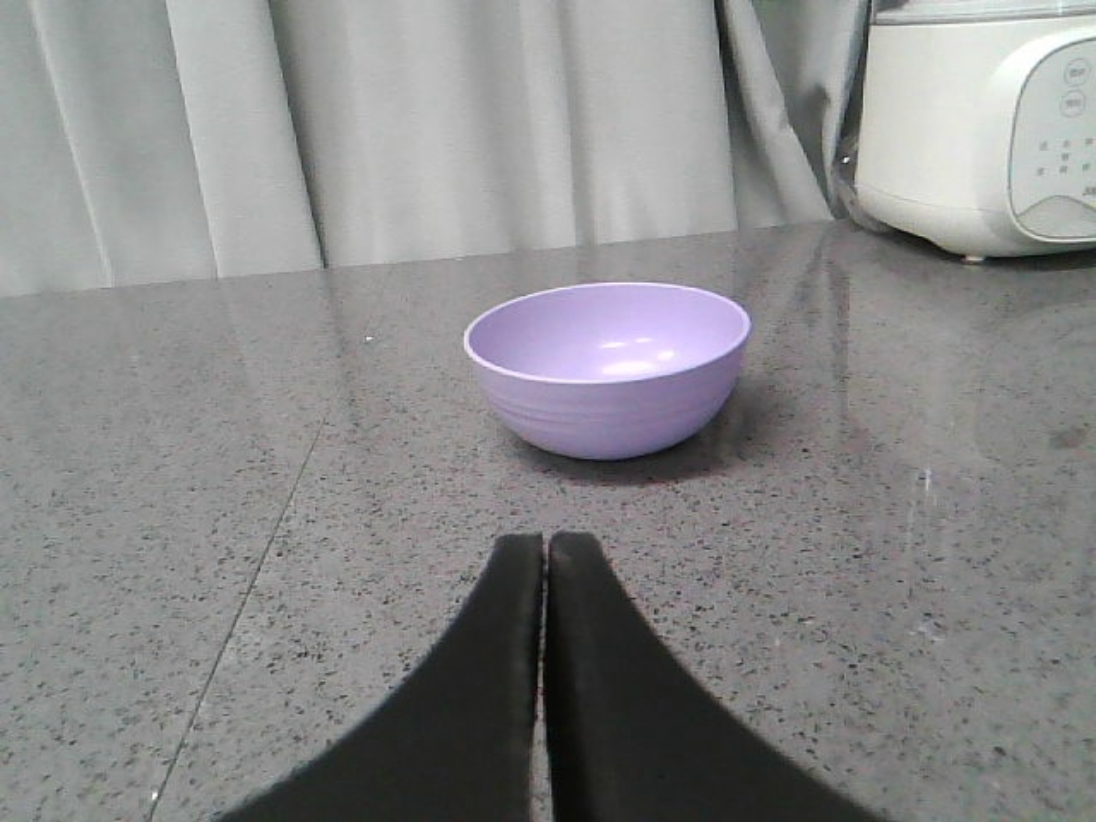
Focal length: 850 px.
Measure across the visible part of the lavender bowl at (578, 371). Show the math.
True size ≈ 11.3 cm
Edge pixels: (476, 371), (738, 371)
Size in pixels = 738 − 476 = 262 px
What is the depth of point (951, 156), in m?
0.596
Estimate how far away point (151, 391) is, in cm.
53.0
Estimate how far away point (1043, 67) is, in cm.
53.4
